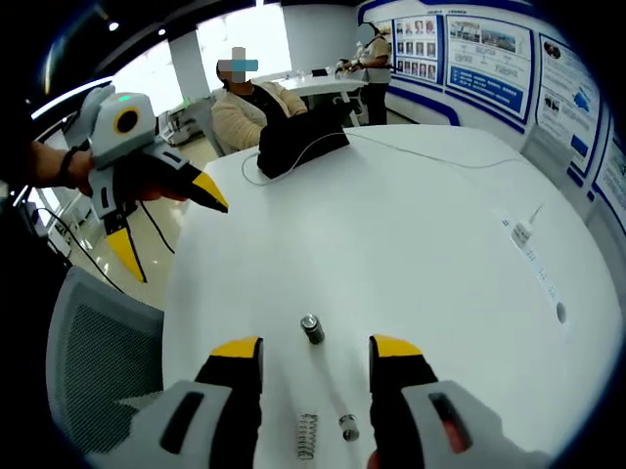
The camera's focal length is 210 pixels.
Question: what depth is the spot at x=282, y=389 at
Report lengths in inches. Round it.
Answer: The spot at x=282, y=389 sits about 7 in away.

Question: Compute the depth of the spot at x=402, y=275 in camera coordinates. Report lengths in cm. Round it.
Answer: Depth: 24 cm.

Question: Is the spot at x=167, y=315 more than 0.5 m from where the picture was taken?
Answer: No.

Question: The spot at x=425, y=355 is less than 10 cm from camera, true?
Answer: No.

